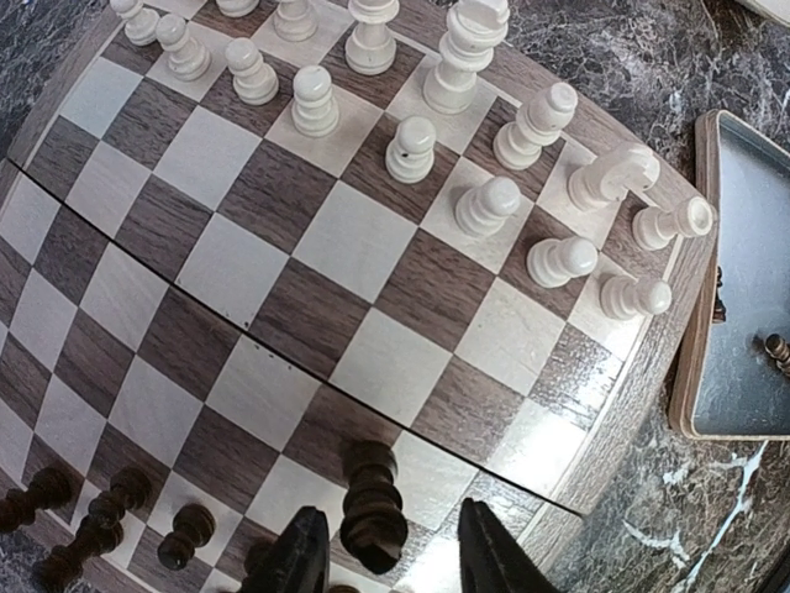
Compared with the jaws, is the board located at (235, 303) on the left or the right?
Left
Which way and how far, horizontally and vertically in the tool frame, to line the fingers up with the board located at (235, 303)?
Left 2.0 in, then up 1.2 in
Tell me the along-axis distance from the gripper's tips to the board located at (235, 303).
2.3 in
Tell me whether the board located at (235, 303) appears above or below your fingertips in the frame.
Above
